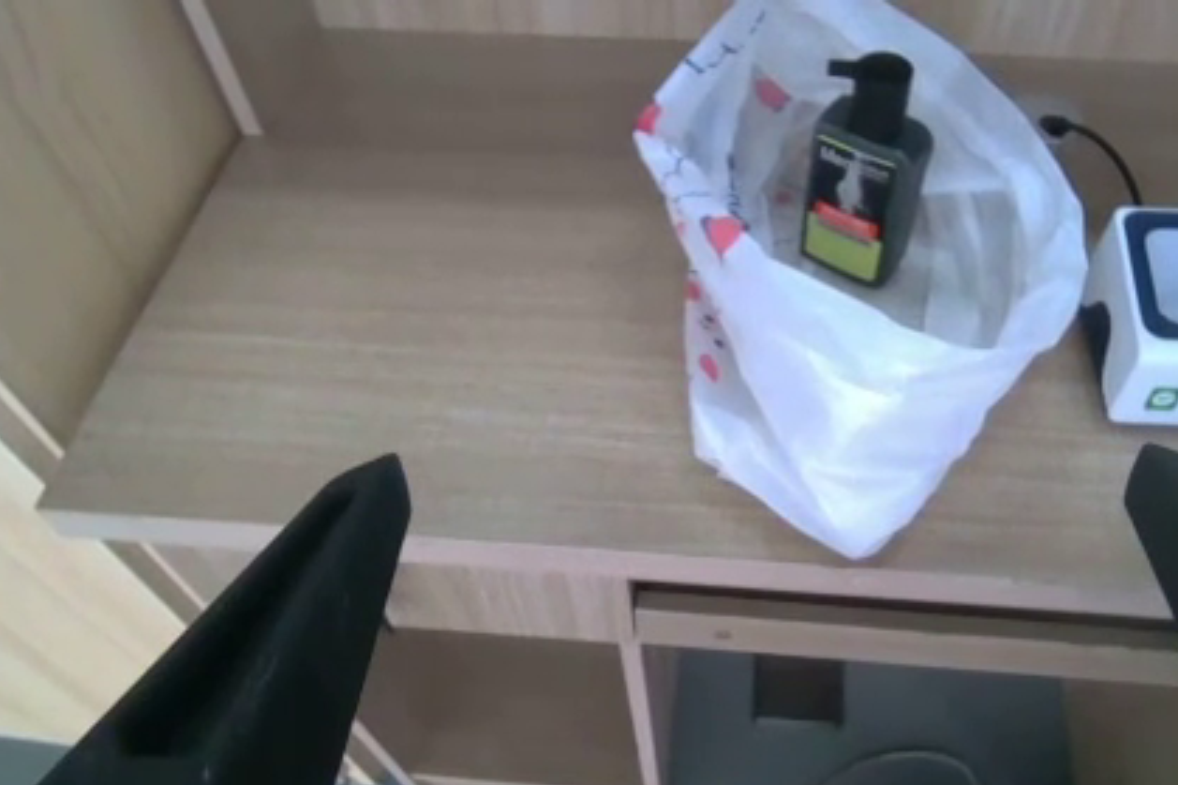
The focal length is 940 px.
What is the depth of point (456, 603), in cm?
56.7
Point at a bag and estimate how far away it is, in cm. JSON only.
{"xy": [850, 378], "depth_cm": 40.3}
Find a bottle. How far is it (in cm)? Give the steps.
Pixel: (875, 144)
Endpoints: (813, 155), (923, 177)
Size in pixels = sqrt((923 - 813)^2 + (177 - 155)^2) = 112 px
Real size: about 6.2 cm
Depth = focal length * real size / size in pixels = 940 * 6.2 / 112 = 52.0 cm
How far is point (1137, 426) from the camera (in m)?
0.514
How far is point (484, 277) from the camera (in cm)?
58.0
